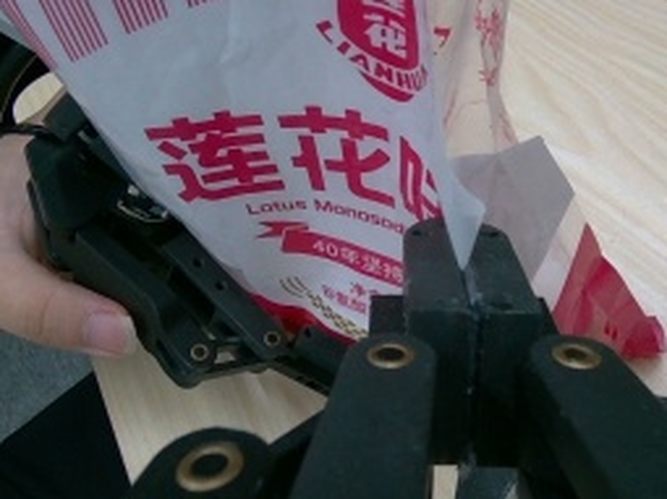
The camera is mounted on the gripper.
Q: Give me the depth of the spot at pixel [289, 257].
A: around 160 mm
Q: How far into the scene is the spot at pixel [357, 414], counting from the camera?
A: around 62 mm
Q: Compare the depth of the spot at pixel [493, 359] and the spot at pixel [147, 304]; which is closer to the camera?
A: the spot at pixel [493, 359]
